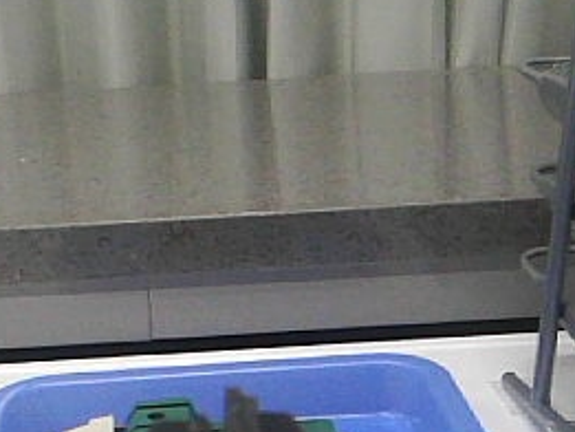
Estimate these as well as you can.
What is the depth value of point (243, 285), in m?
0.729
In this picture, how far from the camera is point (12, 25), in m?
1.208
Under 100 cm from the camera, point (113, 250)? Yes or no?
Yes
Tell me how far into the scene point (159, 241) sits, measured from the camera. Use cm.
71.1
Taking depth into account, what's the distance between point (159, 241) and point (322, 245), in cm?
10.9
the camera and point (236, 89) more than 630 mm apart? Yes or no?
Yes
